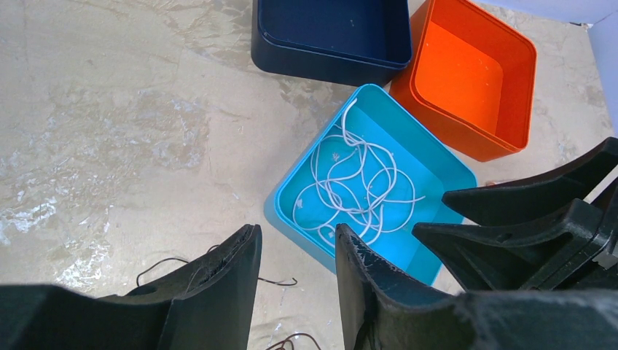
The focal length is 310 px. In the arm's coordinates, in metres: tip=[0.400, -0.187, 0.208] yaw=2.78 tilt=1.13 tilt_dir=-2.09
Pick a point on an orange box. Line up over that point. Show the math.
Orange box: at (464, 87)
Going straight down, the gripper lands at: (246, 248)
Offset right in the picture ~ 0.308 m
Offset up in the picture ~ 0.240 m
Picture right, in the arm's axes = (cos(yaw), sin(yaw)) = (cos(2.78), sin(2.78)) = (-0.935, 0.354)
Picture up, in the arm's axes = (-sin(yaw), cos(yaw)) = (-0.354, -0.935)
Move = offset right * picture right + offset up * picture up = 0.308 * (-0.935, 0.354) + 0.240 * (-0.354, -0.935) = (-0.373, -0.115) m
Goal = tip + move = (0.400, -0.187) + (-0.373, -0.115) = (0.027, -0.302) m
Distance to move = sqrt((-0.373)**2 + (-0.115)**2) = 0.390 m
Lined up before moving (within 0.02 m)? 0.390 >= 0.02, so no
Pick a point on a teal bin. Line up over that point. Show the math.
Teal bin: at (380, 122)
Going straight down, the gripper lands at: (246, 248)
Offset right in the picture ~ 0.155 m
Offset up in the picture ~ 0.157 m
Picture right, in the arm's axes = (cos(yaw), sin(yaw)) = (cos(2.78), sin(2.78)) = (-0.935, 0.354)
Picture up, in the arm's axes = (-sin(yaw), cos(yaw)) = (-0.354, -0.935)
Move = offset right * picture right + offset up * picture up = 0.155 * (-0.935, 0.354) + 0.157 * (-0.354, -0.935) = (-0.201, -0.092) m
Goal = tip + move = (0.400, -0.187) + (-0.201, -0.092) = (0.199, -0.279) m
Distance to move = sqrt((-0.201)**2 + (-0.092)**2) = 0.221 m
Lined up before moving (within 0.02 m)? 0.221 >= 0.02, so no
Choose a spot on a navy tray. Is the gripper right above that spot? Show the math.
Navy tray: at (329, 40)
Going straight down, the gripper lands at: (246, 248)
Offset right in the picture ~ 0.088 m
Offset up in the picture ~ 0.265 m
Picture right, in the arm's axes = (cos(yaw), sin(yaw)) = (cos(2.78), sin(2.78)) = (-0.935, 0.354)
Picture up, in the arm's axes = (-sin(yaw), cos(yaw)) = (-0.354, -0.935)
Move = offset right * picture right + offset up * picture up = 0.088 * (-0.935, 0.354) + 0.265 * (-0.354, -0.935) = (-0.176, -0.217) m
Goal = tip + move = (0.400, -0.187) + (-0.176, -0.217) = (0.224, -0.404) m
Distance to move = sqrt((-0.176)**2 + (-0.217)**2) = 0.279 m
Lined up (within 0.02 m)? 0.279 >= 0.02, so no
